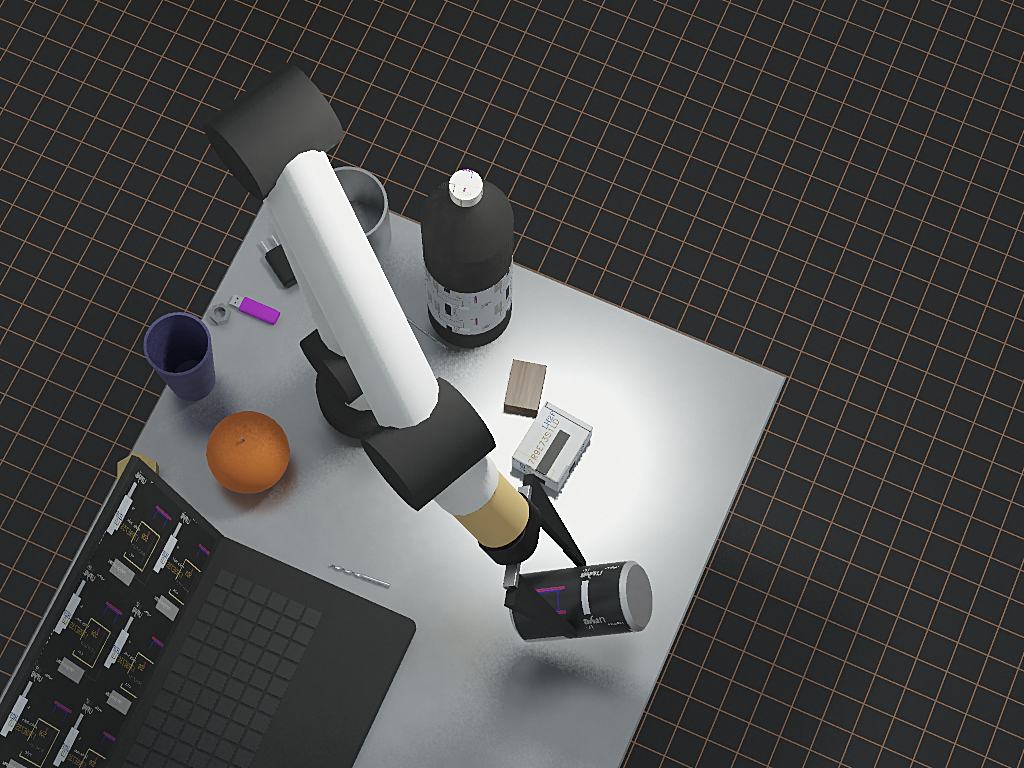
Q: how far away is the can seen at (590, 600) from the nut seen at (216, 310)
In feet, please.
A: 1.8 ft
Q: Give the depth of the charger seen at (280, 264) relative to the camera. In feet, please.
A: 7.0 ft
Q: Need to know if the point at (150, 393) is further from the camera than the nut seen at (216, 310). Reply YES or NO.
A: YES
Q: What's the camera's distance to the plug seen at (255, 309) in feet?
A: 6.9 ft
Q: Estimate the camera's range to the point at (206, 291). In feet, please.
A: 9.3 ft
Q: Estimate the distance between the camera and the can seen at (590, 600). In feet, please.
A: 6.1 ft
